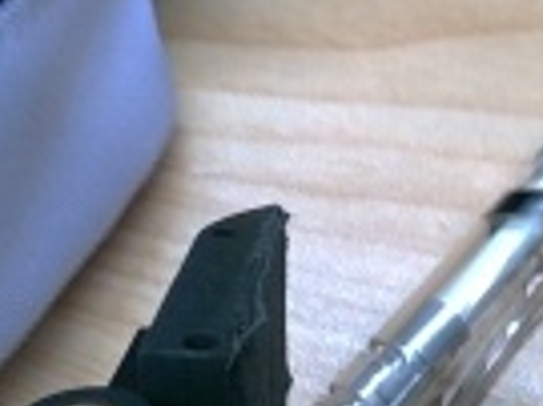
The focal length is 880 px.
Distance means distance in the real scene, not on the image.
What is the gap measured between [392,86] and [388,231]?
0.096 feet

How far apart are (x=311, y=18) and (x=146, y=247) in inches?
2.12

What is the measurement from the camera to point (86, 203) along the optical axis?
0.396ft

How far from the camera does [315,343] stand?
123 millimetres

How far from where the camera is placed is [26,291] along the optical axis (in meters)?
0.11

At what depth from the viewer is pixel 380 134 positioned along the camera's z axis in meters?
0.14

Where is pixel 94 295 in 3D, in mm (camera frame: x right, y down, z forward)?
(-25, 14, 131)

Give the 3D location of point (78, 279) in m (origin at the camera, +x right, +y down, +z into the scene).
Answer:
(-0.028, 0.012, 0.133)

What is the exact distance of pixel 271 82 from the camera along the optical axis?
151 millimetres

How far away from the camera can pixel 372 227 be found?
0.437ft

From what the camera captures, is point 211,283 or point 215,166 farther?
point 215,166

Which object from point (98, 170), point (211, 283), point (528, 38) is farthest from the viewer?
point (528, 38)

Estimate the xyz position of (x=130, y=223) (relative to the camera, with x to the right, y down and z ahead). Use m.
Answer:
(-0.021, 0.003, 0.138)

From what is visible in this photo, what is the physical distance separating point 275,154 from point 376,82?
2.3 cm

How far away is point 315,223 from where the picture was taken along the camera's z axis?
5.29 inches

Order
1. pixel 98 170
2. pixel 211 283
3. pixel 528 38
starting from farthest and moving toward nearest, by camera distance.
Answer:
pixel 528 38
pixel 98 170
pixel 211 283

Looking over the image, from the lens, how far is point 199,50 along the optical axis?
0.16 metres

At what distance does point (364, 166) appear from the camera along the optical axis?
0.458 feet

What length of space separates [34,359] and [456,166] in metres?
0.07

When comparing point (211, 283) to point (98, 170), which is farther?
point (98, 170)

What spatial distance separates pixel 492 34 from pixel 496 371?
6.5 centimetres
